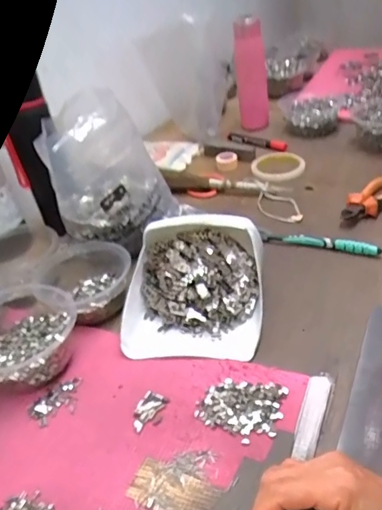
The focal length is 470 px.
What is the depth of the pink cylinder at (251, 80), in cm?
98.4
